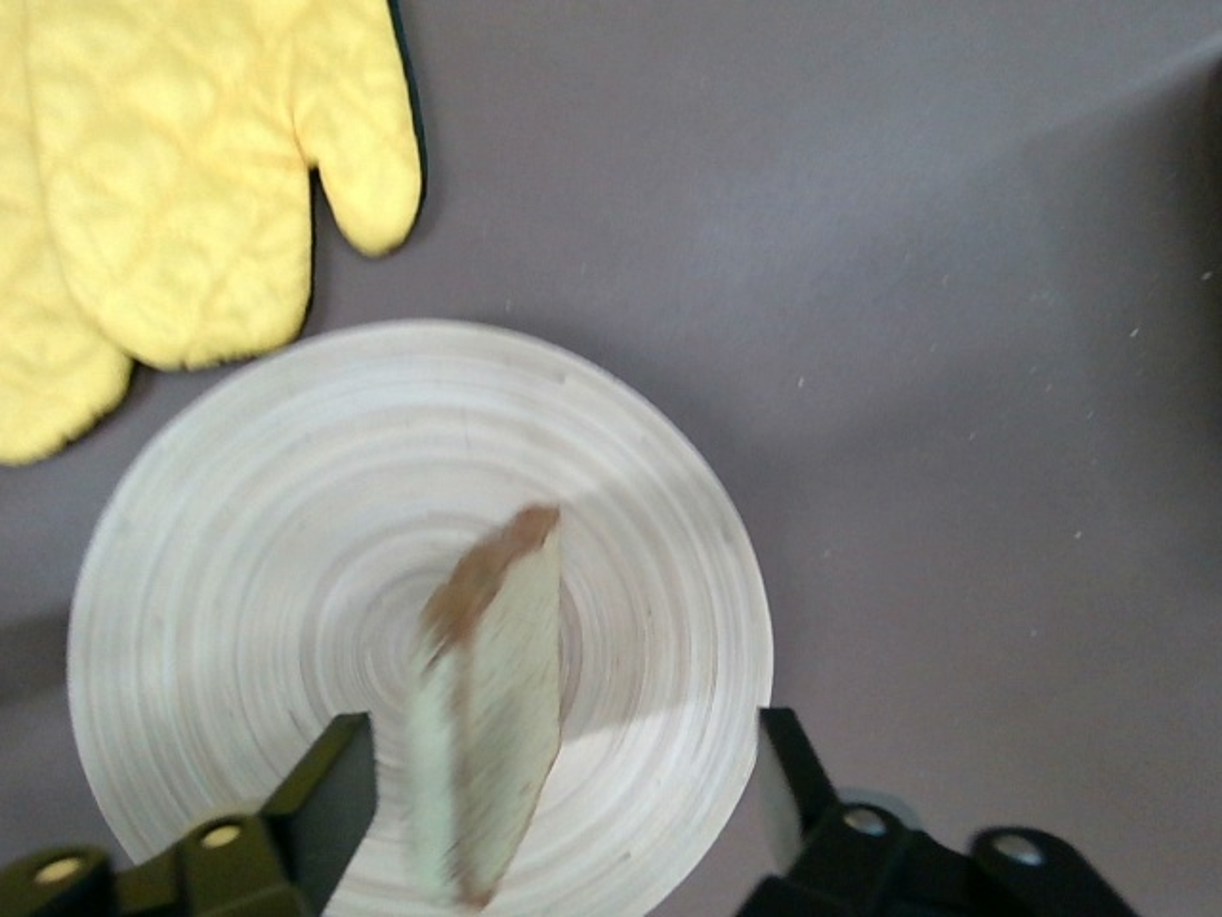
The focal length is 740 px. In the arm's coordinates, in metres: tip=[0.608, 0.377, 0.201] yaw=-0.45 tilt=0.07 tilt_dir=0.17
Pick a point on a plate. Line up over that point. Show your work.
Plate: pixel (273, 545)
Going straight down, the gripper lands at: (565, 579)
Offset right in the picture ≈ -0.130 m
Offset up in the picture ≈ 0.012 m
Picture right, in the arm's axes = (cos(yaw), sin(yaw)) = (cos(-0.45), sin(-0.45)) = (0.900, -0.435)
Picture up, in the arm's axes = (-sin(yaw), cos(yaw)) = (0.435, 0.900)
Move = offset right · picture right + offset up · picture up = -0.130 · (0.900, -0.435) + 0.012 · (0.435, 0.900) = (-0.112, 0.067) m
Target = tip + move = (0.608, 0.377) + (-0.112, 0.067) = (0.496, 0.444) m
Distance to move = √((-0.112)² + 0.067²) = 0.131 m
Lined up to begin with (within 0.02 m)? 0.131 ≥ 0.02, so no
